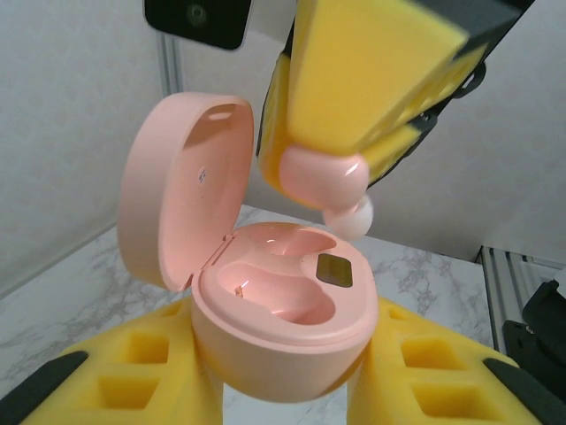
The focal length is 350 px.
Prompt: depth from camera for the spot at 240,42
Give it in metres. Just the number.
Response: 0.146

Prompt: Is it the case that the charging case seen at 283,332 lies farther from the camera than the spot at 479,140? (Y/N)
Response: N

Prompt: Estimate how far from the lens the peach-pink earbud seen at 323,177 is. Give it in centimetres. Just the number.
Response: 7.4

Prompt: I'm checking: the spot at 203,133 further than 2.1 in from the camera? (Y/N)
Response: Y

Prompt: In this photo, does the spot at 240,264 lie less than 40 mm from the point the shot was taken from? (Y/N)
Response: N

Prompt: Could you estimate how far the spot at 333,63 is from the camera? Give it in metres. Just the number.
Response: 0.071

